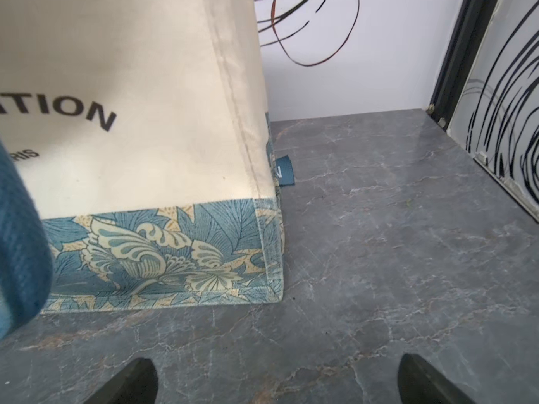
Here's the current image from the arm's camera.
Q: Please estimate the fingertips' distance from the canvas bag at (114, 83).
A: about 13.1 centimetres
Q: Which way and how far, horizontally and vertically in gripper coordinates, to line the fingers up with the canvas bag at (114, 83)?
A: 7.3 centimetres left / 8.7 centimetres up
